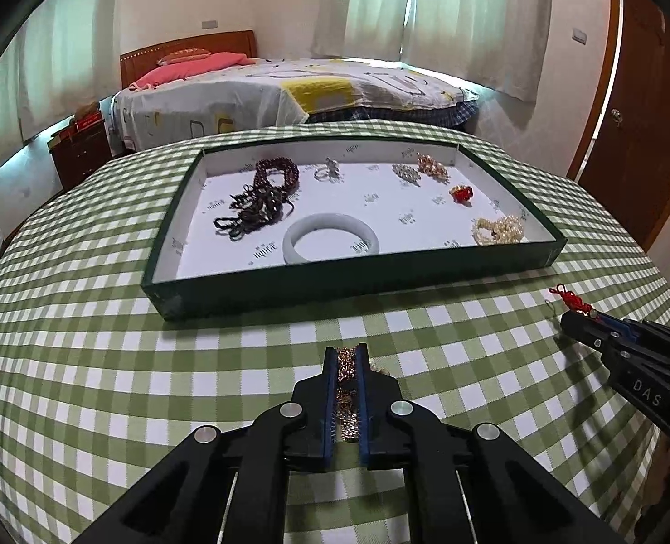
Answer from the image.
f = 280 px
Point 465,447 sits 0.059 m from the camera.
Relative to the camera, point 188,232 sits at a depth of 0.212 m.
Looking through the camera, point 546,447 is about 0.100 m away.
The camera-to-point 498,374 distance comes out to 0.137 m.
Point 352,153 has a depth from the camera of 0.311 m.
